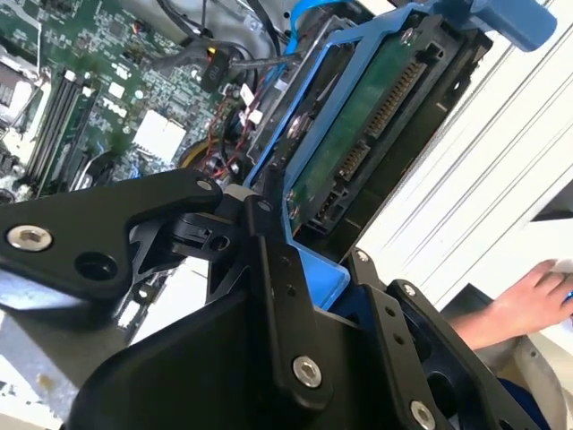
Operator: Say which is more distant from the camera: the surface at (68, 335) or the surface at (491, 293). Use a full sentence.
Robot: Of the two, the surface at (68, 335) and the surface at (491, 293), the farther is the surface at (491, 293).
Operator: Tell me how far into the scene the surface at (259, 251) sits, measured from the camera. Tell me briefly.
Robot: The surface at (259, 251) sits 0.092 metres from the camera.
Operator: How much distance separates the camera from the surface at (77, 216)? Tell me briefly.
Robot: The camera depth at the surface at (77, 216) is 0.076 metres.
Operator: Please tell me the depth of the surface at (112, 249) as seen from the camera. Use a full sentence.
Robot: From the viewpoint of this photo, the surface at (112, 249) is 0.073 metres away.
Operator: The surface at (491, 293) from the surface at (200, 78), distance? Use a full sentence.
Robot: The vector from the surface at (491, 293) to the surface at (200, 78) has a length of 0.651 metres.
